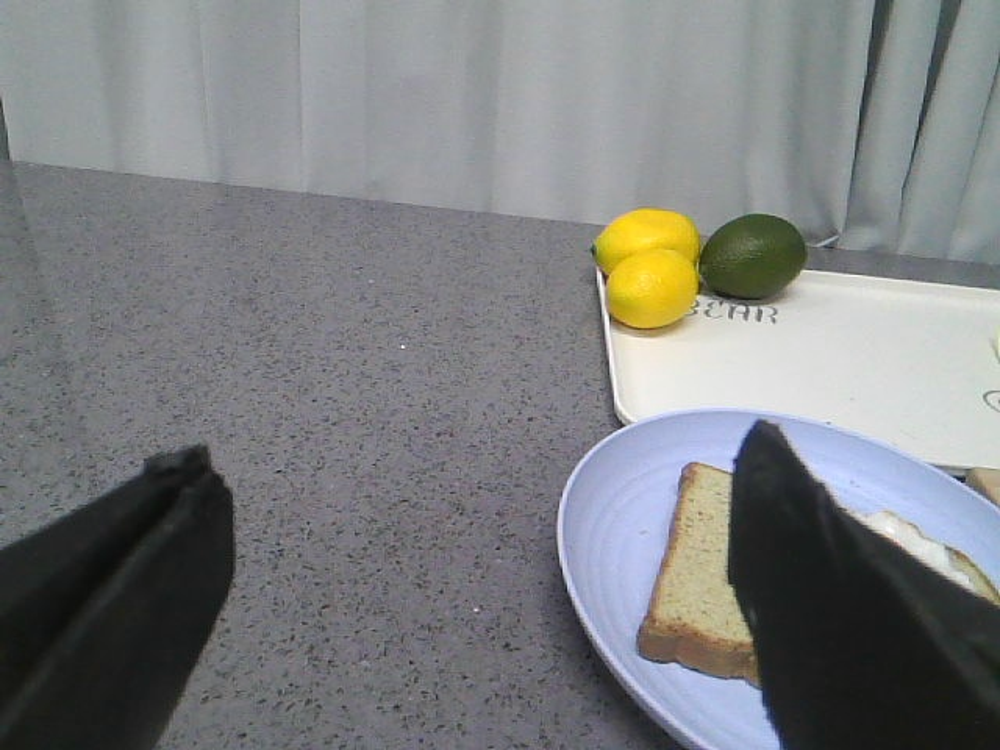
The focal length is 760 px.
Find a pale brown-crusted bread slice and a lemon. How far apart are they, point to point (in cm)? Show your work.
Pale brown-crusted bread slice: pixel (696, 628), depth ≈ 30.3 cm
Lemon: pixel (650, 289), depth ≈ 53.7 cm
Difference across the image ≈ 15.1 cm
Depth difference = 53.7 - 30.3 = 23.4 cm
Straight-line distance = √(difference across the image² + depth difference²) = √(15.1² + 23.4²) = 27.8 cm
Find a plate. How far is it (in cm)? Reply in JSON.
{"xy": [619, 496], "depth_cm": 38.5}
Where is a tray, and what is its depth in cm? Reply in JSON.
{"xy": [891, 360], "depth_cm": 55.7}
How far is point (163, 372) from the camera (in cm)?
46.6
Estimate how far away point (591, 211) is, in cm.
76.0
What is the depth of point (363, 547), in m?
0.356
